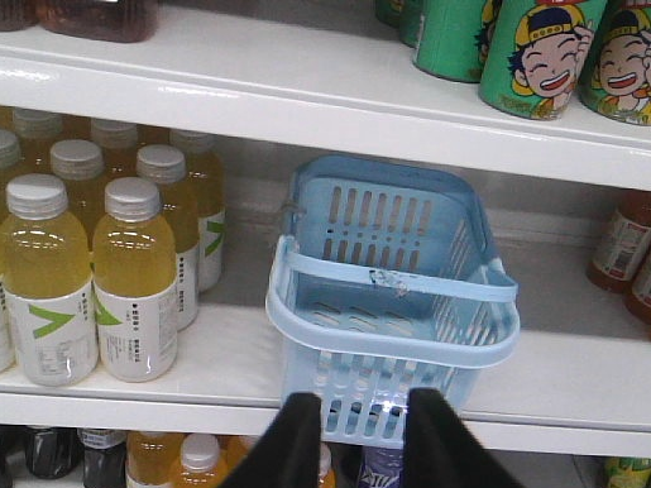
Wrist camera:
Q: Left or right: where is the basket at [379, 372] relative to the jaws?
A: right
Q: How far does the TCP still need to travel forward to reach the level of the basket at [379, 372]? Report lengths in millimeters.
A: about 322 millimeters
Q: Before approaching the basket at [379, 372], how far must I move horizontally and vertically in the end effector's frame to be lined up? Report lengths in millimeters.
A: 17 millimeters right, 174 millimeters down
